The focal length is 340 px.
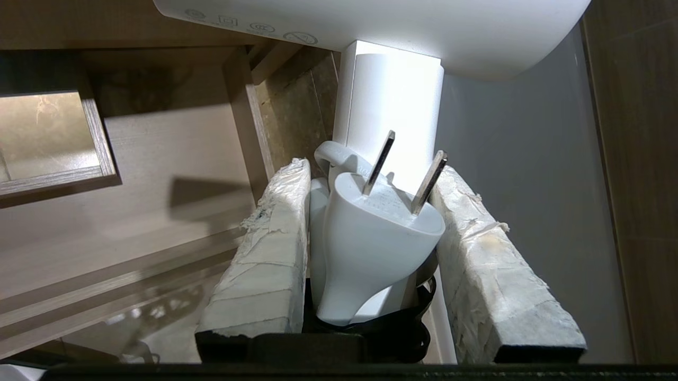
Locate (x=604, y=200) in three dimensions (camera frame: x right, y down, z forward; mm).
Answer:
(678, 23, 860)

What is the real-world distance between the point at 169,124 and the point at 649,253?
1208 mm

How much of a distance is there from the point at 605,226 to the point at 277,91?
2.933ft

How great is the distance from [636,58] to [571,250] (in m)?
0.487

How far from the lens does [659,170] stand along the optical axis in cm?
81.1

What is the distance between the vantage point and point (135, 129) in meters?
0.632

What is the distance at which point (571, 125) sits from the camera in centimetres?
82.6

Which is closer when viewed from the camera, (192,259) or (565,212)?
(192,259)

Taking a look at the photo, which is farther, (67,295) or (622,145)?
(622,145)

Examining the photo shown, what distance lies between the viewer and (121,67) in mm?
578

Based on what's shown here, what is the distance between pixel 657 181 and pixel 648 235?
0.489ft

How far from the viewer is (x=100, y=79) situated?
1.965ft

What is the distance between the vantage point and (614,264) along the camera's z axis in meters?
0.903

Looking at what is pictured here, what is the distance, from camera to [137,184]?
635 mm

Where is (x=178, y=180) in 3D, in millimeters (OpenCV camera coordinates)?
(-323, -22, 671)

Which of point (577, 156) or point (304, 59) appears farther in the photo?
point (577, 156)

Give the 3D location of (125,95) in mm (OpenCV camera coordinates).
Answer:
(-400, -178, 622)

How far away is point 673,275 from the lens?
85.1 centimetres

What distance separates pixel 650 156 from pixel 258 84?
94.5 centimetres

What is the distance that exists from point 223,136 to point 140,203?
0.209 m

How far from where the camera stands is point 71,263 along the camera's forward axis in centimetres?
57.8
